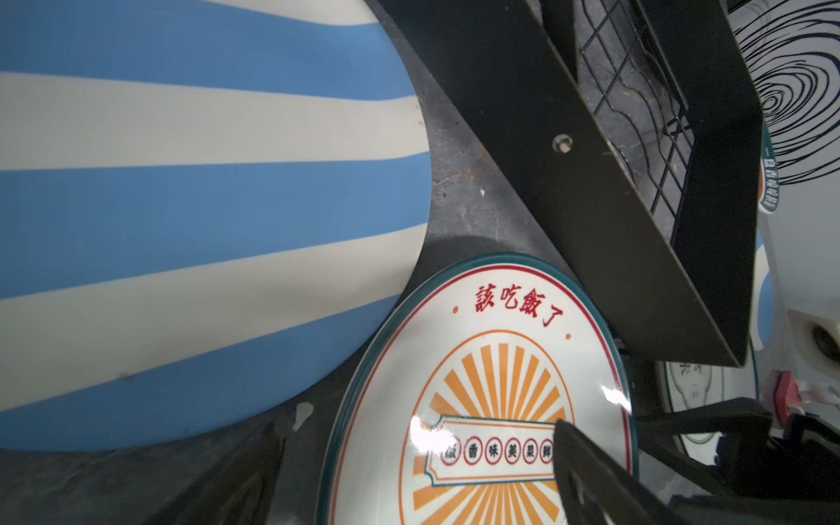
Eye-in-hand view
The sideways correction needed to align the end effector with the striped plate at pixel (217, 168) is 78 millimetres left.
In this image, the lettered plate at pixel (491, 358) sits on the gripper's right.
Only counting the approach direction, the striped plate at pixel (217, 168) is forward of the fingertip plane by 60 millimetres.
